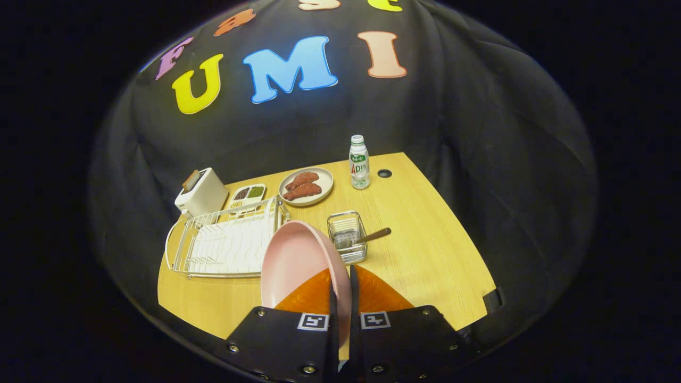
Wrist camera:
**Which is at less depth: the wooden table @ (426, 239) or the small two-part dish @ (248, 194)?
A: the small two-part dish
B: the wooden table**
B

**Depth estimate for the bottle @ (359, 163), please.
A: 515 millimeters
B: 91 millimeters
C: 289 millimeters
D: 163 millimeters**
A

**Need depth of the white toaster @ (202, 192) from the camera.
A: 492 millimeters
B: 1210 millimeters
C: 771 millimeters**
A

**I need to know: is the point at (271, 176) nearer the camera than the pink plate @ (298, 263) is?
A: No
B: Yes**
A

